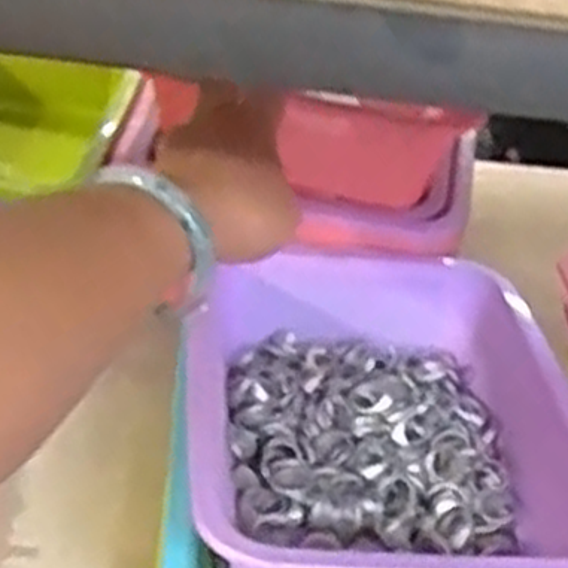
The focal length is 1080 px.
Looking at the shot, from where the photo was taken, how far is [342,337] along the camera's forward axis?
665 mm

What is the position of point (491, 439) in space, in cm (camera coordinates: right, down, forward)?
(11.4, 8.5, 59.1)

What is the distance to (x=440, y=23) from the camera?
30.2 centimetres

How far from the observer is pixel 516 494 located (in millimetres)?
554

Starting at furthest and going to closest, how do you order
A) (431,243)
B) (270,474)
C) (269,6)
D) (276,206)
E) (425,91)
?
1. (431,243)
2. (270,474)
3. (276,206)
4. (425,91)
5. (269,6)

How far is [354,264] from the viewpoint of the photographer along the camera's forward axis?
0.669 meters

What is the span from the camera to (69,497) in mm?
645

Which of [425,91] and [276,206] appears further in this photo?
[276,206]

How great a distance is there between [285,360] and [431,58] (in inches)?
13.55

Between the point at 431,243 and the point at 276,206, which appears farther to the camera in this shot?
the point at 431,243

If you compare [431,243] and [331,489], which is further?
[431,243]

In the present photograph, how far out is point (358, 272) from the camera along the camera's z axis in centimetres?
66.9

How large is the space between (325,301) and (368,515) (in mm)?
161

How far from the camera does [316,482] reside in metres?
0.540

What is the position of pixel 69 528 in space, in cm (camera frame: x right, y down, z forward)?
(-12.4, 14.2, 62.0)

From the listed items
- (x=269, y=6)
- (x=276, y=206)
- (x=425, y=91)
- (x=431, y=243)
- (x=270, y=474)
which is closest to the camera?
(x=269, y=6)

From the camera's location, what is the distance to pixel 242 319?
2.120 feet

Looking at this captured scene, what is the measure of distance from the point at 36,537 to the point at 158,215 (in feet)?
0.920

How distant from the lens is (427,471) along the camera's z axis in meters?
0.559

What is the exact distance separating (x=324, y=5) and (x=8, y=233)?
11.7 cm

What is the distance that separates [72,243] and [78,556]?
0.295 metres

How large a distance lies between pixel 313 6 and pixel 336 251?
0.381 m

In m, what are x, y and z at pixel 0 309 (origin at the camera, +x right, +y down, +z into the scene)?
(-0.084, 0.008, 0.321)
